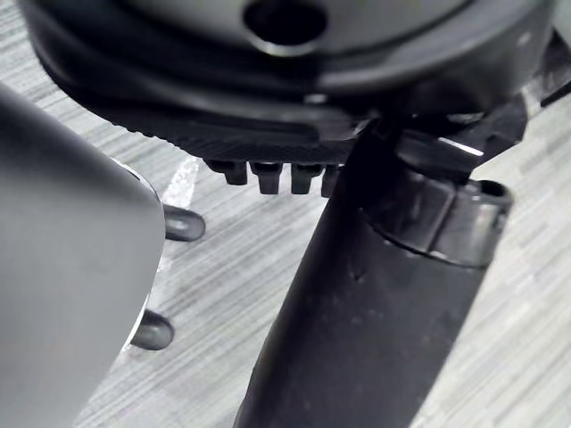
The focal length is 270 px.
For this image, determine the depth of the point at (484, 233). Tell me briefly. 61 mm, roughly.
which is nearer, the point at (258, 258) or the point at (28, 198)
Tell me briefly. It's the point at (28, 198).
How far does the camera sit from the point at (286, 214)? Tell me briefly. Estimated at 606 mm.
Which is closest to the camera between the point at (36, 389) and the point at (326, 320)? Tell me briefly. The point at (326, 320) is nearer.
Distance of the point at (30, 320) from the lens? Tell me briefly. Roughly 110 mm.
